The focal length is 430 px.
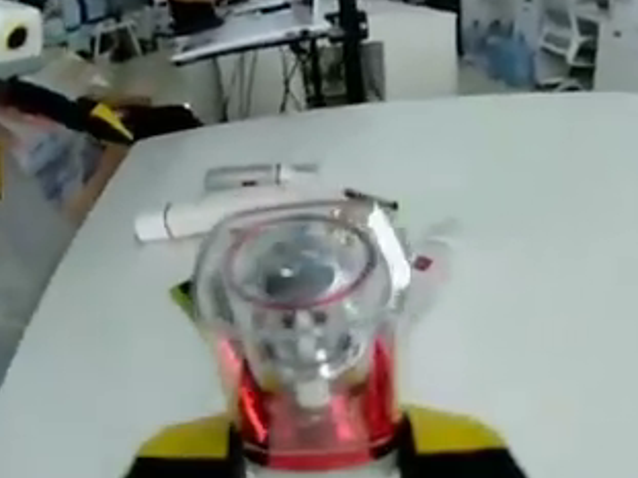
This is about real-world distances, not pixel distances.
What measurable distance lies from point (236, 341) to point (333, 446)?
32 millimetres

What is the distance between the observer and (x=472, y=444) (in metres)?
0.086

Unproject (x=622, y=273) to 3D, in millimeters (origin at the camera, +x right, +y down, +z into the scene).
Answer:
(248, 31, 288)

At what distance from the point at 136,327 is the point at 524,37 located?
12.593ft

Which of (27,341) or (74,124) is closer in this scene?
(27,341)

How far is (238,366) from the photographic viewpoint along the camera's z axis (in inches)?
3.52

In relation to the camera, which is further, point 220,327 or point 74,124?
point 74,124

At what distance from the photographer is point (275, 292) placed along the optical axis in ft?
0.284

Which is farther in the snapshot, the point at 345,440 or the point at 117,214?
the point at 117,214

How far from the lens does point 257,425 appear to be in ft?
0.291

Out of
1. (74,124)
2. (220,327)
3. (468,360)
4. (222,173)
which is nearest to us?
(220,327)

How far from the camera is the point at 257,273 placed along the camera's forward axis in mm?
90

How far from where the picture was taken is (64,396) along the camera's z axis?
0.796 ft

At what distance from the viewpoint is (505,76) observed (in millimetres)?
3199

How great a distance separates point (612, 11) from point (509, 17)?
1.376 m

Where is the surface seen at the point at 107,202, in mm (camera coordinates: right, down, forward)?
(-258, -44, 479)

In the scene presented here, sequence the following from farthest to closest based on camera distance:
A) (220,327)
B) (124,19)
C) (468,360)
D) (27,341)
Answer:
(124,19) > (27,341) > (468,360) > (220,327)

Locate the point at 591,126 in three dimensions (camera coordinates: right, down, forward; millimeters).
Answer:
(426, -173, 557)

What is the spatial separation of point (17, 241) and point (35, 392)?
0.616ft

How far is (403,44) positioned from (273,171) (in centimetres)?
180.9

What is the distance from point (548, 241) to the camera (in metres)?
0.337

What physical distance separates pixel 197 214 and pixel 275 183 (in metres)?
0.088

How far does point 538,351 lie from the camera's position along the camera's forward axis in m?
0.244
